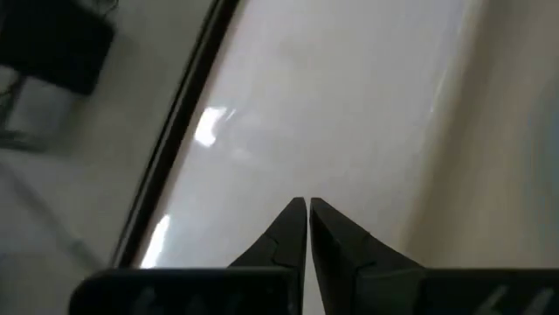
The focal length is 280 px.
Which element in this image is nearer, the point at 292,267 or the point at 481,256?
the point at 292,267

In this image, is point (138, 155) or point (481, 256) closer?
point (481, 256)

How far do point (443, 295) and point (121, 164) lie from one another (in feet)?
6.837

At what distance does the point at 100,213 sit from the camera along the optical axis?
1820 millimetres

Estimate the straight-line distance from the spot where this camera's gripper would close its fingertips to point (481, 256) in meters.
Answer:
0.146

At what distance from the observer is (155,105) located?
1.807 m

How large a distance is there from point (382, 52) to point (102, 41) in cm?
237.3

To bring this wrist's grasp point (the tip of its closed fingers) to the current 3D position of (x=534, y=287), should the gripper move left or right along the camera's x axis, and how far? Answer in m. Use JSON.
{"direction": "right", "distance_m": 0.022}

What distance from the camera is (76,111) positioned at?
2.302 meters

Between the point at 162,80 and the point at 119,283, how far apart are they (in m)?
2.020

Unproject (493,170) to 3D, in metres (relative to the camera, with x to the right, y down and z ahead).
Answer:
(0.140, 0.007, 0.185)

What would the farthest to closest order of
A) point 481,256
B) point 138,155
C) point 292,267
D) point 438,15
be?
point 138,155 → point 438,15 → point 481,256 → point 292,267

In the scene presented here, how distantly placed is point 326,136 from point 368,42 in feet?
0.321

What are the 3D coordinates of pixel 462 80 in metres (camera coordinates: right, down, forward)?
(0.138, -0.061, 0.214)

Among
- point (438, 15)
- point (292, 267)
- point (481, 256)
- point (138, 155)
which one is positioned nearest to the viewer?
point (292, 267)

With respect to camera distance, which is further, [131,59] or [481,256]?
[131,59]

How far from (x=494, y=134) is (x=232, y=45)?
0.964 ft

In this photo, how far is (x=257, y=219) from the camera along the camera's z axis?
0.288 meters

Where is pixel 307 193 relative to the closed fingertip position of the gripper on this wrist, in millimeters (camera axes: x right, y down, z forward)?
(14, 13, 158)

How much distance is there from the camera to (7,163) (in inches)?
99.57

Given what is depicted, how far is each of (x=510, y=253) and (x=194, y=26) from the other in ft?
6.481

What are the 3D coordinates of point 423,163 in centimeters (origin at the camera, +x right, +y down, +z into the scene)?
(11.1, 0.2, 22.1)

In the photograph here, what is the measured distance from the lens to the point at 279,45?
0.323 meters

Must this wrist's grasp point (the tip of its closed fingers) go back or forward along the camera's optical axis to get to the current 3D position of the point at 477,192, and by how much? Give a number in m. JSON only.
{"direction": "forward", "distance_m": 0.080}

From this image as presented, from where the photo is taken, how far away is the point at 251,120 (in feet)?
1.045

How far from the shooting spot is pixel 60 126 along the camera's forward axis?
2.371m

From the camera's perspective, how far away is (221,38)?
0.368 metres
